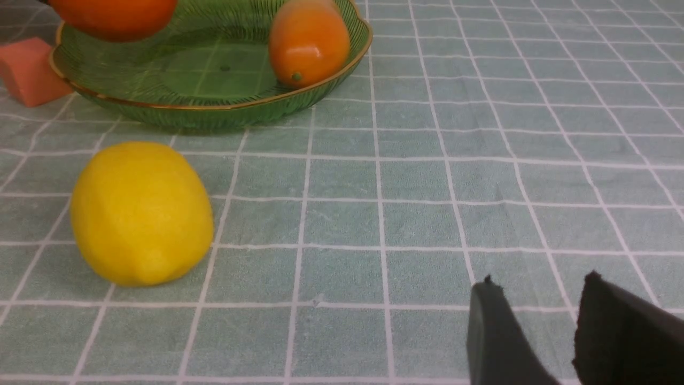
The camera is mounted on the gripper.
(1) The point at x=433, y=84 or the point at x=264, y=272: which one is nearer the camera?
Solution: The point at x=264, y=272
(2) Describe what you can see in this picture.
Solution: A yellow fruit sits on a grey-green surface with a pale grid, near a green dish with orange items in and over it, and dark gripper fingers show at the lower right.
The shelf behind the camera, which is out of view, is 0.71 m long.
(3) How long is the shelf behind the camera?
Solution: 0.71 m long.
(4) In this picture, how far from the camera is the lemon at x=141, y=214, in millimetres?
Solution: Approx. 230 mm
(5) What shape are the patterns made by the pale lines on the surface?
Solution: The pale lines form a grid of four-sided boxes.
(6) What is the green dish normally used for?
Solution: It is normally used for holding or serving food such as fruit.
